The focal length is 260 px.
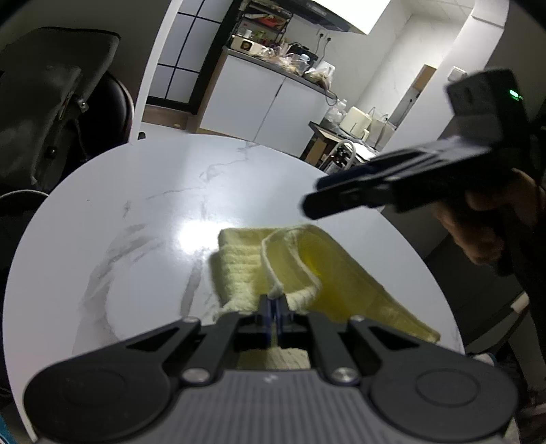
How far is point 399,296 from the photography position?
29.8cm

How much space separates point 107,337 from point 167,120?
2.249m

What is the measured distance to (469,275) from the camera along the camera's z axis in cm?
139.2

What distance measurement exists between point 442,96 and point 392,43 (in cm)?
182.6

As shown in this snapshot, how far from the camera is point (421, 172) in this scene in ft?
0.395

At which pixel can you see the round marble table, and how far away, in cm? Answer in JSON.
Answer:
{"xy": [143, 191], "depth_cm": 22.8}

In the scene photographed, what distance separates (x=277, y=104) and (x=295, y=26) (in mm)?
878

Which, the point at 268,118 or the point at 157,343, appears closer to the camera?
the point at 157,343

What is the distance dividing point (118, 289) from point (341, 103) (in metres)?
2.424

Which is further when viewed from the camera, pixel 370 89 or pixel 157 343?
pixel 370 89

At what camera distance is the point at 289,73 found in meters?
1.614

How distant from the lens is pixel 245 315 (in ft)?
0.345

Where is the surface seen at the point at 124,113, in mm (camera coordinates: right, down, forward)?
(-338, -296, 458)

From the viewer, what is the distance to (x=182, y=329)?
86 millimetres

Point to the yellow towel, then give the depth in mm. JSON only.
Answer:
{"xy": [307, 263], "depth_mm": 220}

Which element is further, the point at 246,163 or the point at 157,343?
the point at 246,163

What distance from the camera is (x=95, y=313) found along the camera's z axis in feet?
0.429

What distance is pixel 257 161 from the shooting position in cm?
38.2

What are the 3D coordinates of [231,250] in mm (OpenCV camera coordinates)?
(-32, 7, 205)
